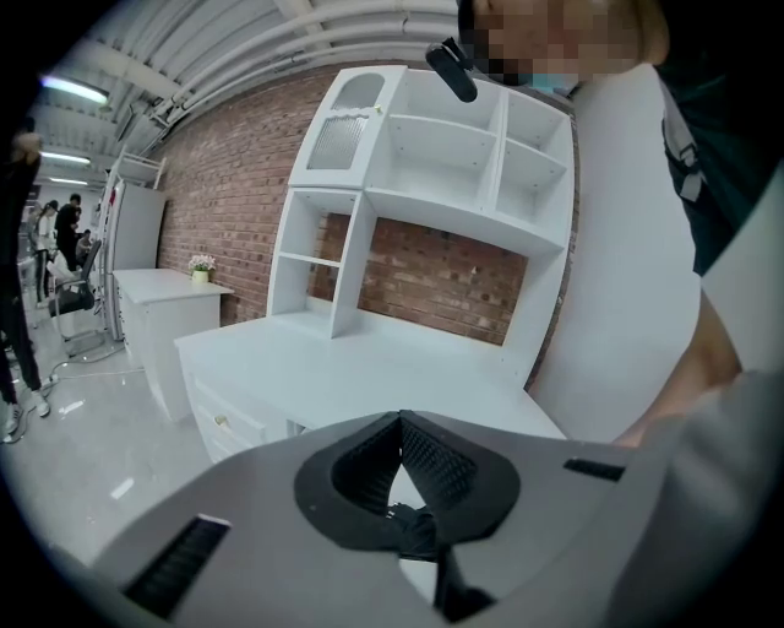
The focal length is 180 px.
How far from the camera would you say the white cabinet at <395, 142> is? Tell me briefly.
The white cabinet at <395, 142> is at a depth of 59.2 cm.
